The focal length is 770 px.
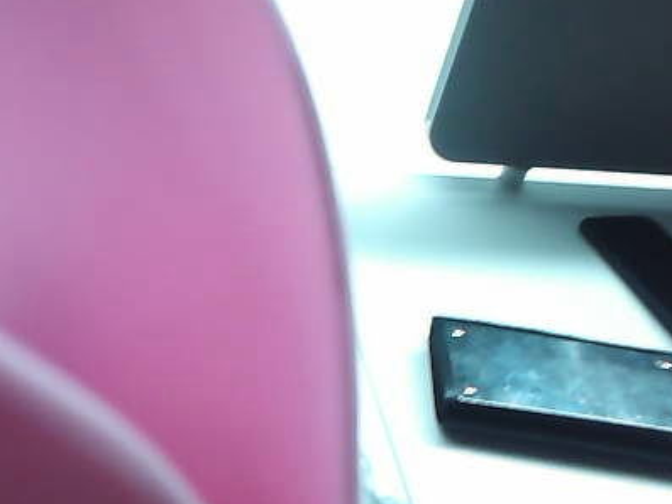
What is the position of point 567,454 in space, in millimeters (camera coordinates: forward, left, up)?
(477, -137, -119)

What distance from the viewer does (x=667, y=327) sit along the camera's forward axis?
590mm

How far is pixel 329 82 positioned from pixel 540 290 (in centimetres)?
32.5

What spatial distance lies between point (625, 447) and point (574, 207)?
0.281 meters

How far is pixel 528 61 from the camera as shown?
2.025 ft

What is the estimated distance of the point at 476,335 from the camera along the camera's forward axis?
497 mm

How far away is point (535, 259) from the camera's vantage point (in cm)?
62.6

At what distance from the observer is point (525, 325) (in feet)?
1.835

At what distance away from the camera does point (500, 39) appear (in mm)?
598

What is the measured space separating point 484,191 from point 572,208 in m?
0.081

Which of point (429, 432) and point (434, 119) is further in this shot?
point (434, 119)

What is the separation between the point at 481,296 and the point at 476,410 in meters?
0.132

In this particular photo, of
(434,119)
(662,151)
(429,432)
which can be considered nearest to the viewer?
(429,432)

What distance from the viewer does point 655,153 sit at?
2.345ft

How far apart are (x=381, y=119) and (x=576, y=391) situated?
360 mm

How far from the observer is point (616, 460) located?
48.2cm

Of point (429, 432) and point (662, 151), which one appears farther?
point (662, 151)

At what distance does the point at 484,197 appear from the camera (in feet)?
2.238

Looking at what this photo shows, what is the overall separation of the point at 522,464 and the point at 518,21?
0.328m

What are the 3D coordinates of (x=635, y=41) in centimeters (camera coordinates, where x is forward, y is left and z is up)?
(62.7, -24.1, 17.0)

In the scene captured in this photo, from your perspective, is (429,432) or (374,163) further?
(374,163)

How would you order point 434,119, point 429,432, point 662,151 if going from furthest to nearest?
point 662,151, point 434,119, point 429,432

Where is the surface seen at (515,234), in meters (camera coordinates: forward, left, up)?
(0.647, -0.148, 0.015)
